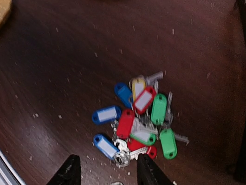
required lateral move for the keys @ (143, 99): Right.
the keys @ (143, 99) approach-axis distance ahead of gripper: 0.14m.
